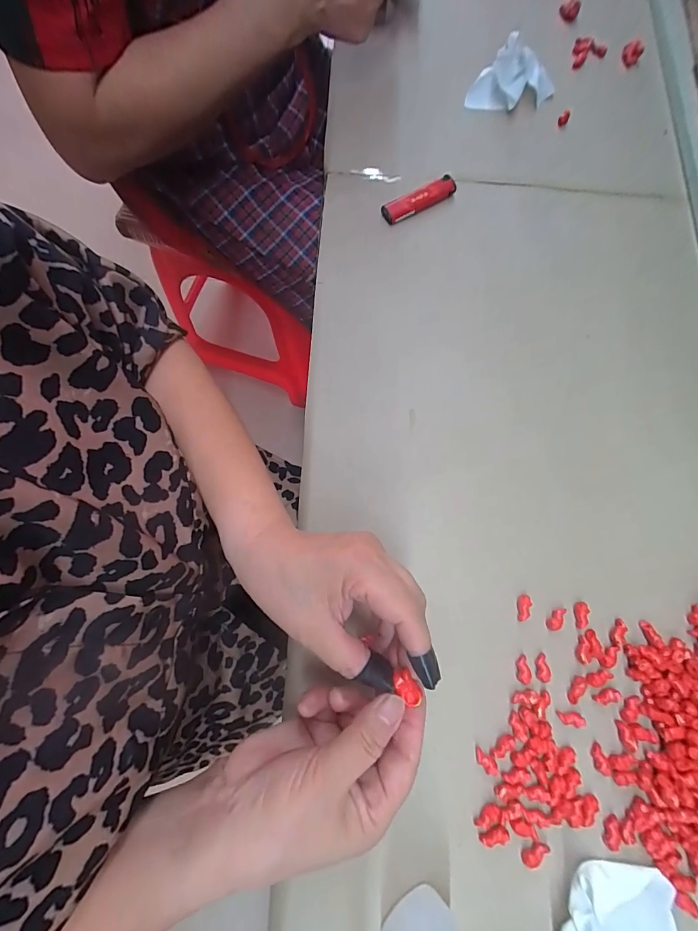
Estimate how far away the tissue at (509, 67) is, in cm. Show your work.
Edges: (519, 35), (464, 107)
True size ~ 9.0 cm
Size in pixels = sqrt((519 - 464)**2 + (107 - 35)**2) = 91 px
Focal length ~ 400 px
Distance from the camera = focal length * true size / size in pixels = 400 * 9.0 / 91 = 39.6 cm
